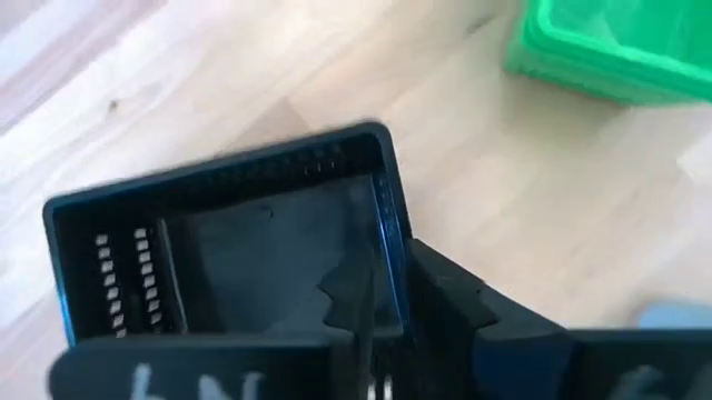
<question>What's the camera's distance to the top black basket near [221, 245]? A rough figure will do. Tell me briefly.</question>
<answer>22cm, roughly.</answer>
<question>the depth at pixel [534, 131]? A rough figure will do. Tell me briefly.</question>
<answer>Looks like 22cm.</answer>
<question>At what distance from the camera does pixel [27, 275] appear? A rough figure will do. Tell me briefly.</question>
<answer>Depth: 22cm.</answer>
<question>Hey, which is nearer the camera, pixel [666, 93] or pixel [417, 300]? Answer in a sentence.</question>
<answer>The closer one is pixel [417, 300].</answer>
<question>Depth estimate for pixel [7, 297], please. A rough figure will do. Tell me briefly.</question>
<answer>Somewhere near 22cm.</answer>
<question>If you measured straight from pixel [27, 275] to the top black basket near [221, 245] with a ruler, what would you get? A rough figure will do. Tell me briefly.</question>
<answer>Around 12cm, point to point.</answer>
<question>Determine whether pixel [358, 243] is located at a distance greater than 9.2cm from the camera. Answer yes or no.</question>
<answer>Yes.</answer>
